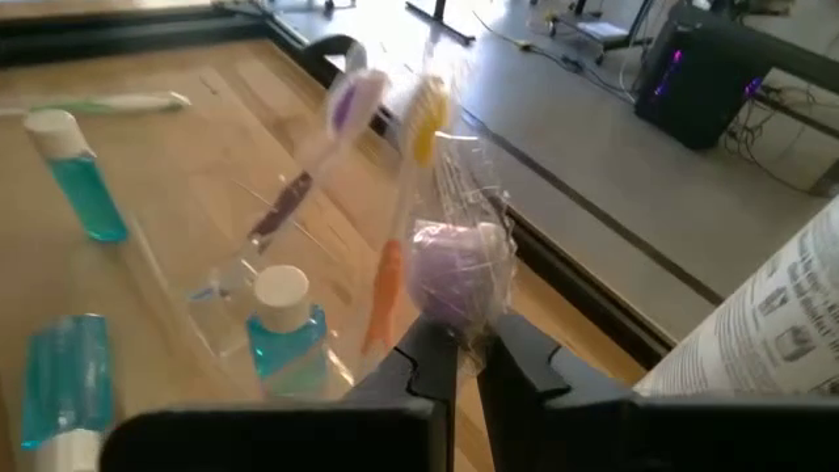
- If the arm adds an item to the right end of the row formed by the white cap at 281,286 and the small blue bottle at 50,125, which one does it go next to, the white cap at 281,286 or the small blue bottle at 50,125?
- the white cap
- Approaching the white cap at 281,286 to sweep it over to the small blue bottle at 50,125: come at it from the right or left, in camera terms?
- right
